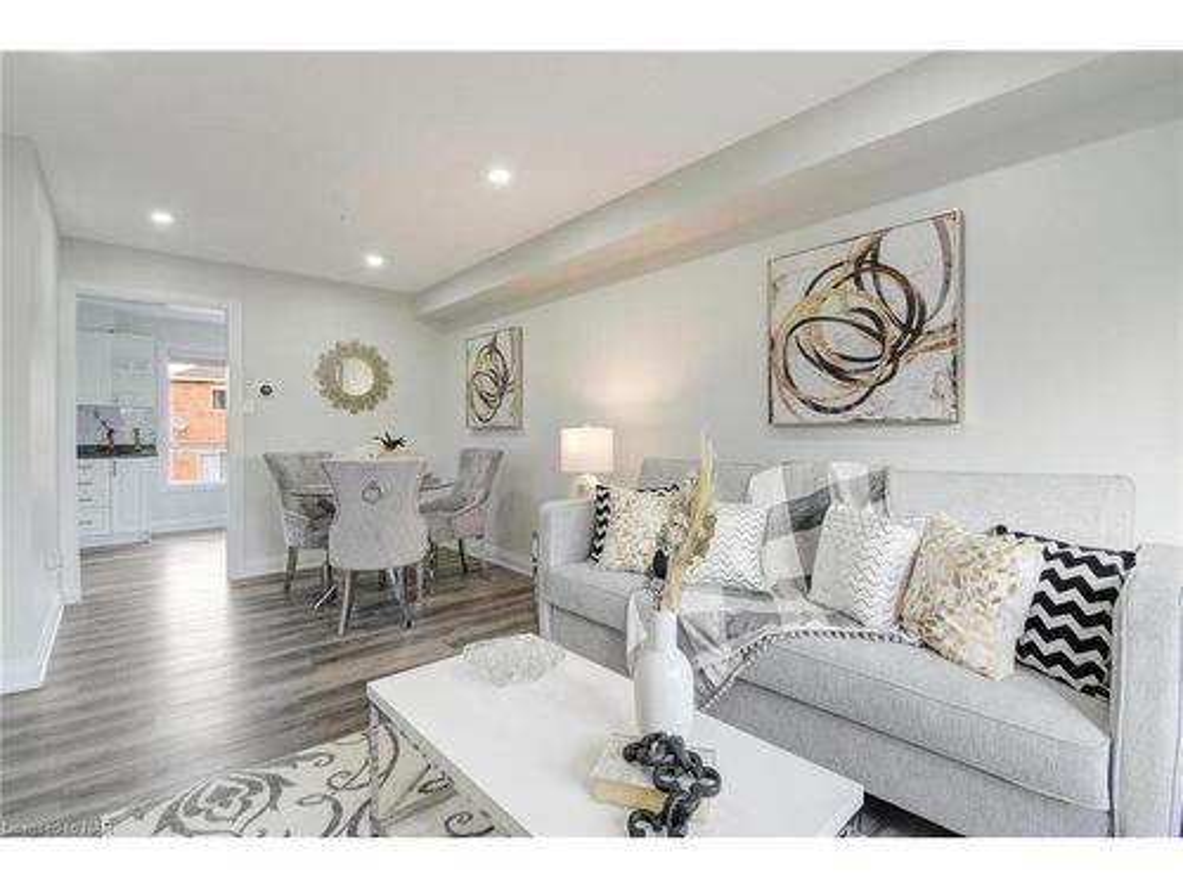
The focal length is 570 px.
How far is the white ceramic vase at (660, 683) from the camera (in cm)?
118.9
